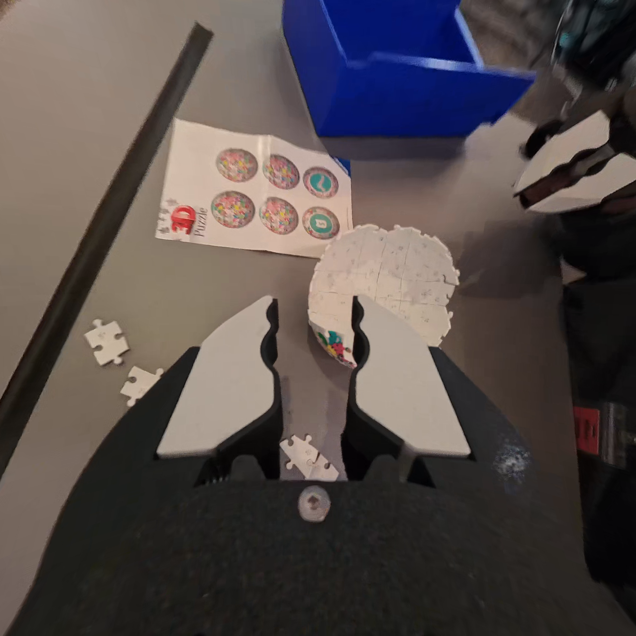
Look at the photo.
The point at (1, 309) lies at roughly 0.22 m from the camera.
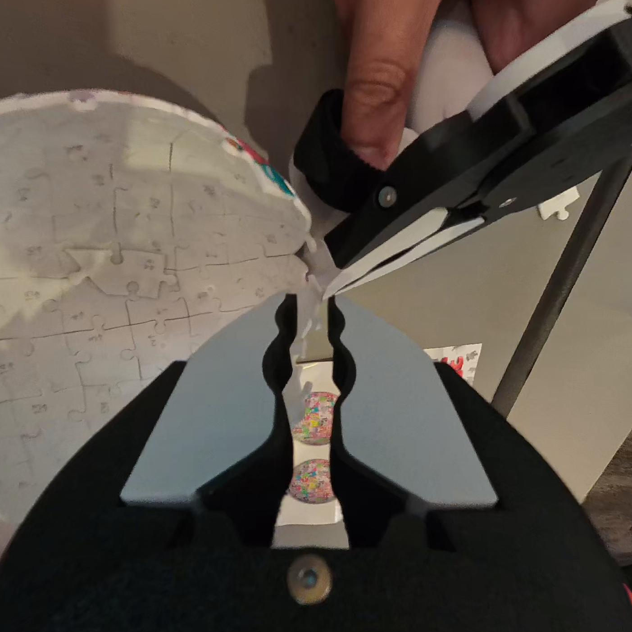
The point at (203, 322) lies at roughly 0.18 m from the camera.
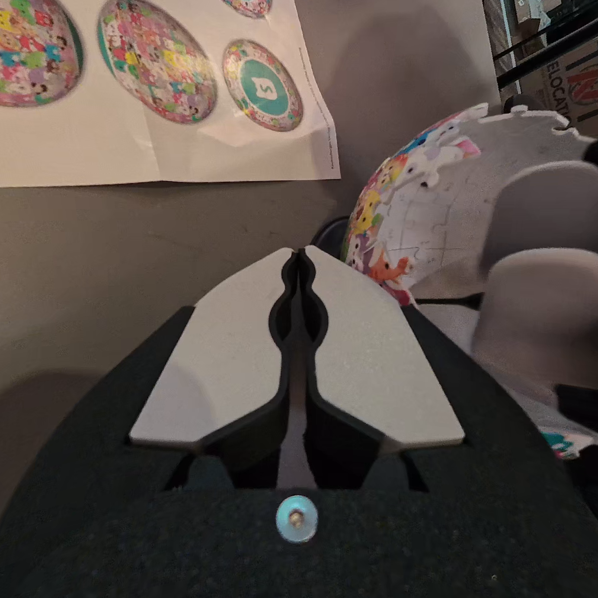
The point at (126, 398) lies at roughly 0.07 m from the camera.
